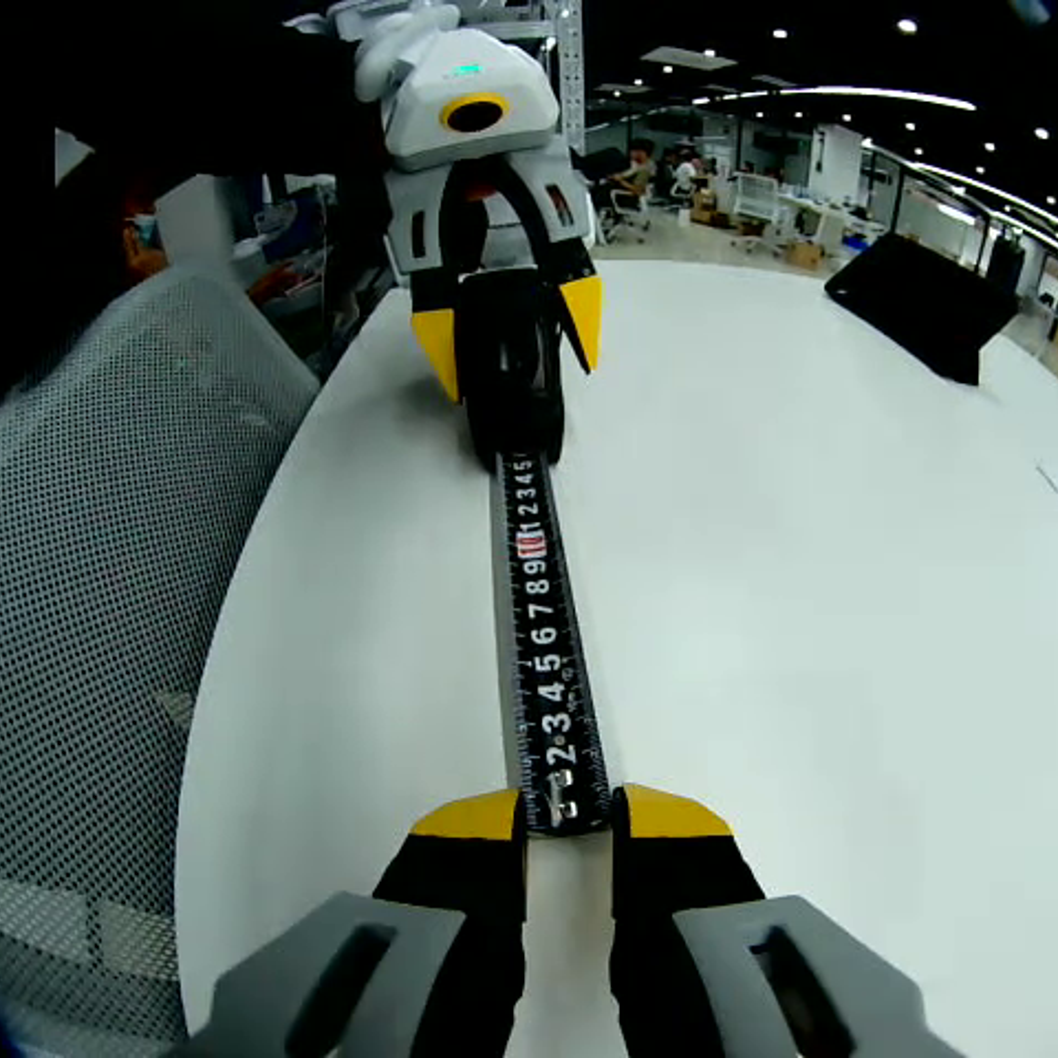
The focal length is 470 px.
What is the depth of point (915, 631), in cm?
15.9
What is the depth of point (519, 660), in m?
0.147
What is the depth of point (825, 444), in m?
0.242
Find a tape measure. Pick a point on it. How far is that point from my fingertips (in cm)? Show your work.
Where the fingertips would meet: pixel (584, 771), depth: about 12.5 cm
Tape measure: pixel (563, 781), depth: about 11.8 cm
Ahead = object depth - fingertip depth = 11.8 - 12.5 = -0.7 cm
Right of the fingertips: about -0.6 cm
Down from the fingertips: about -0.1 cm
Distance = sqrt(ahead^2 + right^2 + down^2) = sqrt((-0.7)^2 + (-0.6)^2 + (-0.1)^2) = 0.9 cm
